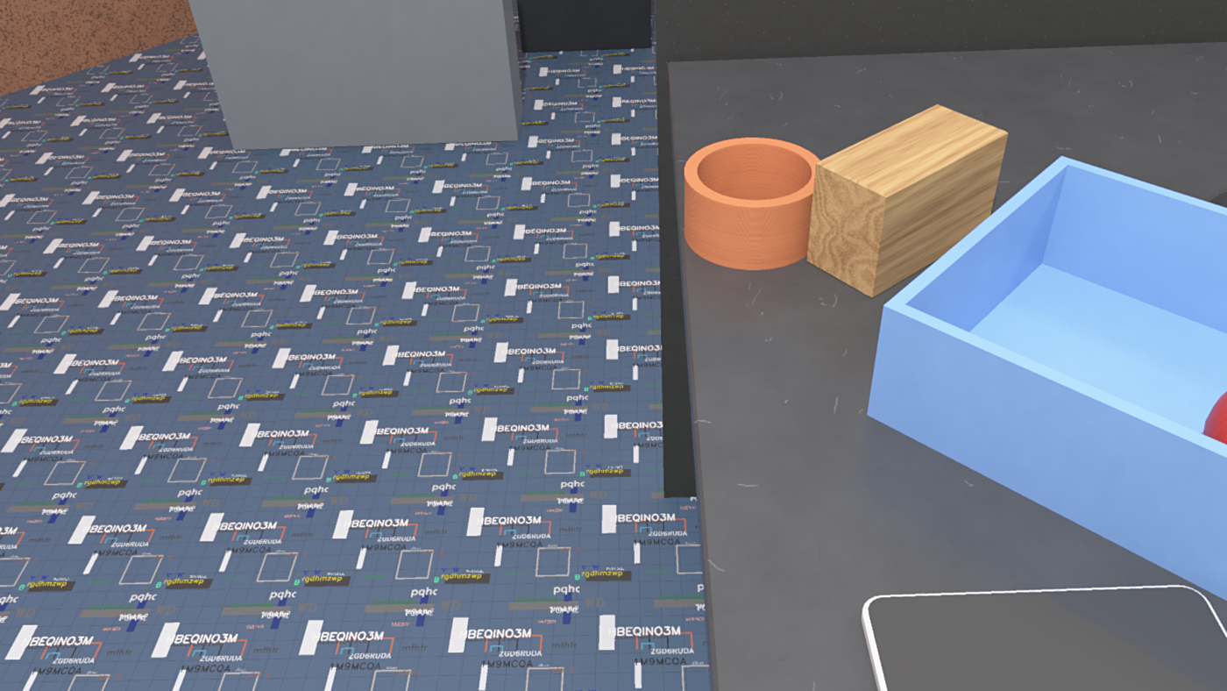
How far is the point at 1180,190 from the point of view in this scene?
732 mm

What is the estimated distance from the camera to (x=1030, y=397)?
0.48 meters

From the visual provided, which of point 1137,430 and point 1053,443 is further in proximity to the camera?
point 1053,443

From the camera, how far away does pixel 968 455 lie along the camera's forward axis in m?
0.53

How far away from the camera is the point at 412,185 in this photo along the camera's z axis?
6.606 ft

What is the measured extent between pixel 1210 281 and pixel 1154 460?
197mm

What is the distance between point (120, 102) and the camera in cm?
237.2

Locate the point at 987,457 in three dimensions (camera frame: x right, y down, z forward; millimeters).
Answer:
(189, 56, 520)

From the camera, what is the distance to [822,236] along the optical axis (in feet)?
2.16

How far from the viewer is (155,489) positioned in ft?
4.58

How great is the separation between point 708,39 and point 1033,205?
1.427 ft

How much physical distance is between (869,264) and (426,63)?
1574 mm

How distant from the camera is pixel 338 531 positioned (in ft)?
4.34

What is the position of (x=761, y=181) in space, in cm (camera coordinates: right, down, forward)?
(10.5, -11.6, 73.1)

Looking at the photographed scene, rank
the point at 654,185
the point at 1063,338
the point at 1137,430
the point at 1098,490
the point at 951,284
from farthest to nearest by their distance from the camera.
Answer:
the point at 654,185 > the point at 1063,338 > the point at 951,284 > the point at 1098,490 > the point at 1137,430

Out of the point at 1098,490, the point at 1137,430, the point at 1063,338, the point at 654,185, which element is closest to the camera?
the point at 1137,430

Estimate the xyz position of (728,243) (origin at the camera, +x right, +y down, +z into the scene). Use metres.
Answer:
(0.075, -0.067, 0.670)

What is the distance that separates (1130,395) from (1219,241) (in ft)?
0.34

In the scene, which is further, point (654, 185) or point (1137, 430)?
point (654, 185)

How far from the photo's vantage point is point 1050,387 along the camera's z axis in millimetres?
472

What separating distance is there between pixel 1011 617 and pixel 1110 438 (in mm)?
93

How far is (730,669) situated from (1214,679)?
0.20m
